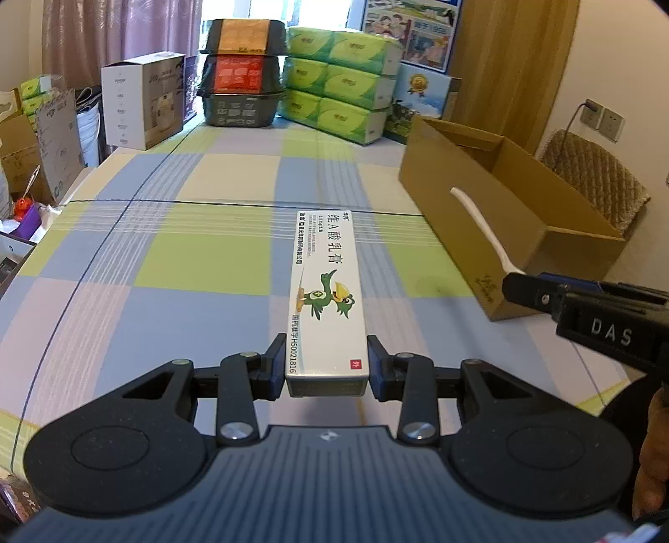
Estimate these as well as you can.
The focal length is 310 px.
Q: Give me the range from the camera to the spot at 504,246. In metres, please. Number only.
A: 0.29
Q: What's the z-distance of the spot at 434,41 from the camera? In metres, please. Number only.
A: 0.56
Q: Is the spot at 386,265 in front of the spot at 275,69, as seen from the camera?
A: yes
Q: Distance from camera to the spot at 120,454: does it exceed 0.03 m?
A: yes
